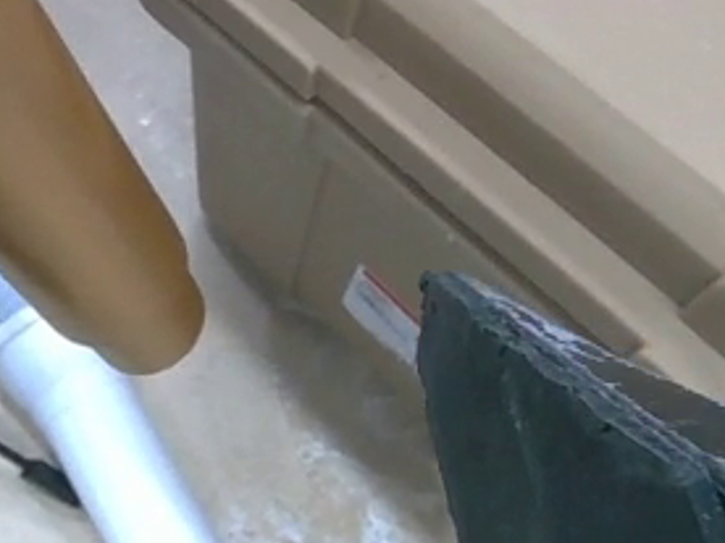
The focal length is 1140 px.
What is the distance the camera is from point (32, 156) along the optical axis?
16.9cm

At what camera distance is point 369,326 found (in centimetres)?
38.4

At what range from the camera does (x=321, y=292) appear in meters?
0.396

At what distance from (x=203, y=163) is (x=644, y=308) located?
7.48 inches

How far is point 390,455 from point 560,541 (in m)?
0.309

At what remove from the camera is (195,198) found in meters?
0.442

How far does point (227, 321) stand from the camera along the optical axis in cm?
42.6

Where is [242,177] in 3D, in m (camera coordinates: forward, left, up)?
(0.370, 0.039, 0.031)

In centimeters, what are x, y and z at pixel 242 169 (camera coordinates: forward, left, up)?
(36.5, 3.9, 3.3)

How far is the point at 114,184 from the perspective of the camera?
0.622 feet

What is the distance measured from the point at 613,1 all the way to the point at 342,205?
0.372 feet

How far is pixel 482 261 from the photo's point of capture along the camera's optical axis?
26.1 centimetres

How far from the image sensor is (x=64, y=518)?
0.390 m

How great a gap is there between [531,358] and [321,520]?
0.300 meters

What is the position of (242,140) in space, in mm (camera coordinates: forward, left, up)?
(347, 37, 40)

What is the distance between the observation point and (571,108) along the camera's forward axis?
232 millimetres

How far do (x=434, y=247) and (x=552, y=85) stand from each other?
0.185ft

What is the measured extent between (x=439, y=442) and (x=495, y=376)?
0.024 m
